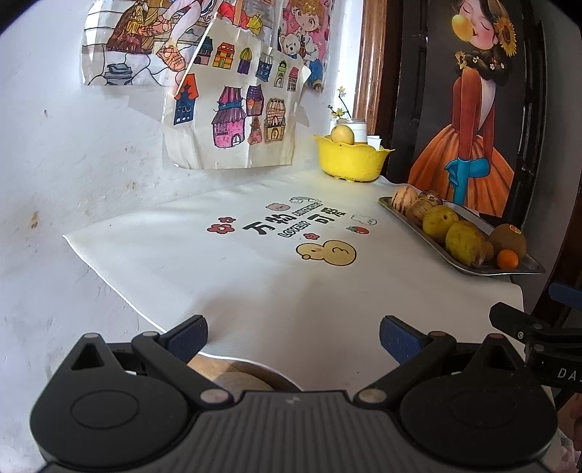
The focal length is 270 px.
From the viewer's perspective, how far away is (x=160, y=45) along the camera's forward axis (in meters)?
0.251

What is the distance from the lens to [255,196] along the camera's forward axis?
44.4 centimetres

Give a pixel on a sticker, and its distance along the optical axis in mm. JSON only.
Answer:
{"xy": [514, 229], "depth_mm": 294}

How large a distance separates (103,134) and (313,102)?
1.816 feet

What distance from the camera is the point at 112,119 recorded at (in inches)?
9.82

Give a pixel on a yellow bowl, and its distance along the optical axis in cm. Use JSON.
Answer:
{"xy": [347, 158], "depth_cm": 61.4}

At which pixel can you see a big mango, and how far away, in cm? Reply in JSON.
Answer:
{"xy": [463, 242], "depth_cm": 26.7}

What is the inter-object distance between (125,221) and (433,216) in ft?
1.306

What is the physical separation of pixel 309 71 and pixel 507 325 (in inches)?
24.63

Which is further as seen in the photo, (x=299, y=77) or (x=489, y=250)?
(x=299, y=77)

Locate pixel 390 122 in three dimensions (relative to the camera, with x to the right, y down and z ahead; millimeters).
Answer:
(358, -481, 872)

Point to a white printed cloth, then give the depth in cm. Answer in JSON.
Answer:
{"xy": [254, 269], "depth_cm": 23.4}

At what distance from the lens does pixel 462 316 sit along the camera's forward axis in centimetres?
20.0

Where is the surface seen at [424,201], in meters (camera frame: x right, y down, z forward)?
(0.208, -0.080, 0.388)

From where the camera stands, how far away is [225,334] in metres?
0.161

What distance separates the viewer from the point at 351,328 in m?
0.180

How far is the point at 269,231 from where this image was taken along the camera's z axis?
31.7 centimetres

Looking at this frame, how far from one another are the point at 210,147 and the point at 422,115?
0.850 m

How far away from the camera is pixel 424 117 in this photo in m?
0.856

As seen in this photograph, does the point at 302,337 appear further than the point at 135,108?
No

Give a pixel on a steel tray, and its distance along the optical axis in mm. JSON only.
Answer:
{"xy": [411, 222], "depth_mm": 378}

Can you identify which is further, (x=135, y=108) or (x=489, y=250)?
(x=489, y=250)
